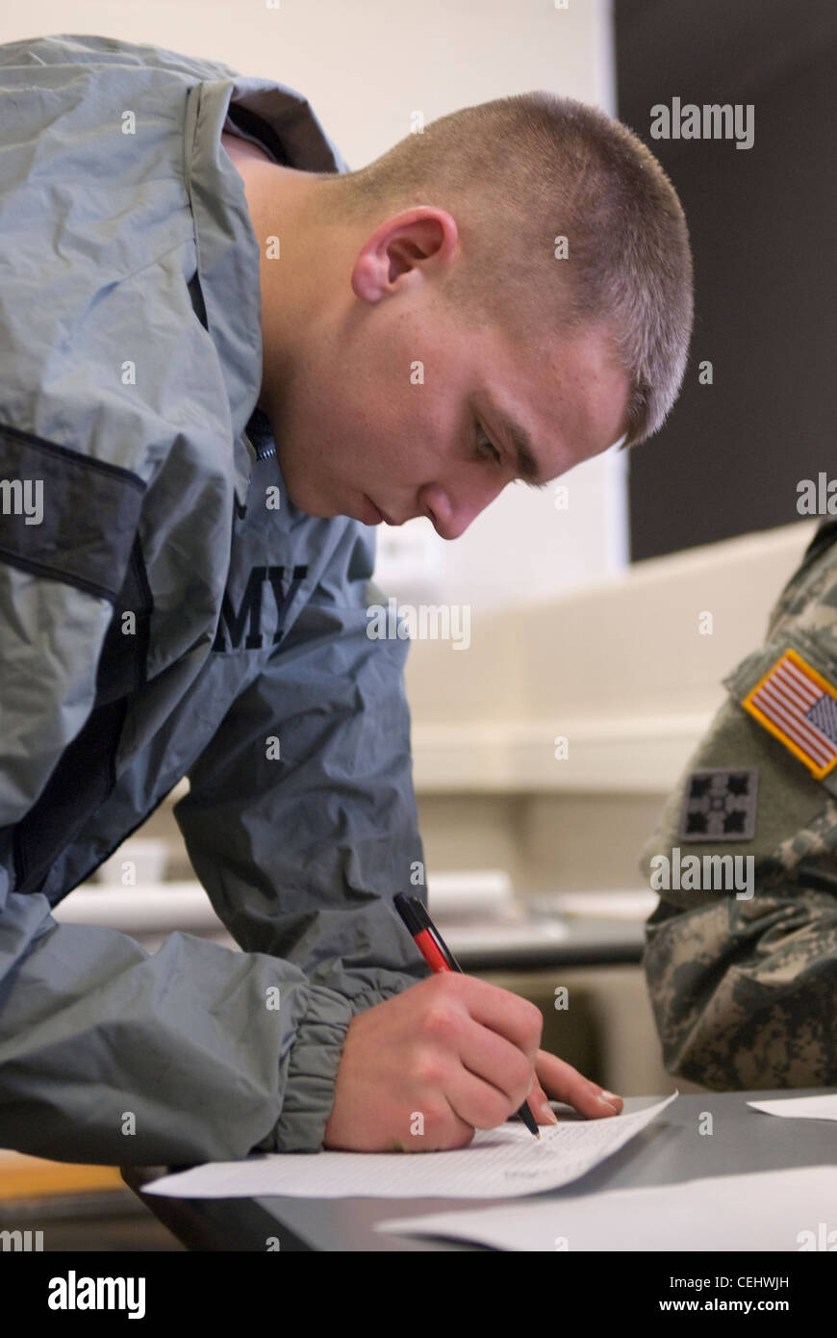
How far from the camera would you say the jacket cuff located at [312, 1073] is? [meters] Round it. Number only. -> 1.06
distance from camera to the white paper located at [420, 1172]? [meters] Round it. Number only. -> 0.99
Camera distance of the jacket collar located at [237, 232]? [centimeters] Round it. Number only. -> 113
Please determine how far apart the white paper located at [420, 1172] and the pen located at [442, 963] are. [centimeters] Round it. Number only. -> 19
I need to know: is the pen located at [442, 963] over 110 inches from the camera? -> nope
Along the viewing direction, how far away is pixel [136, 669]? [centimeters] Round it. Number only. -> 111
